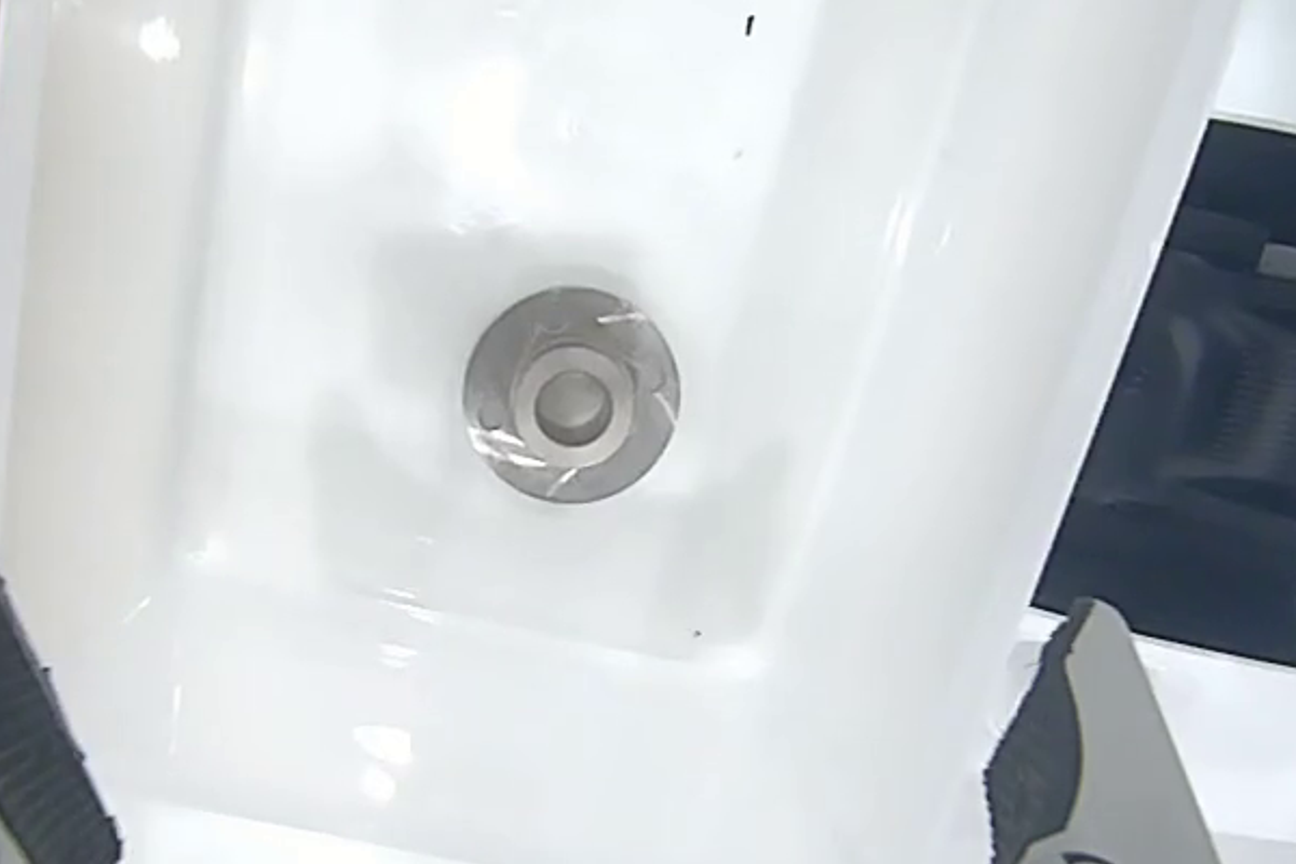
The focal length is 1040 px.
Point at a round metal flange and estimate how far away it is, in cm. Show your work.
Location: (573, 389)
Edge pixels: (463, 394), (679, 394)
Apparent size = 679 - 463 = 216 px
True size: about 5.5 cm
Distance = focal length * true size / apparent size = 1040 * 5.5 / 216 = 26.5 cm
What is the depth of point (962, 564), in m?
0.29
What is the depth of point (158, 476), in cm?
28.2
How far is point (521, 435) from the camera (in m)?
0.26
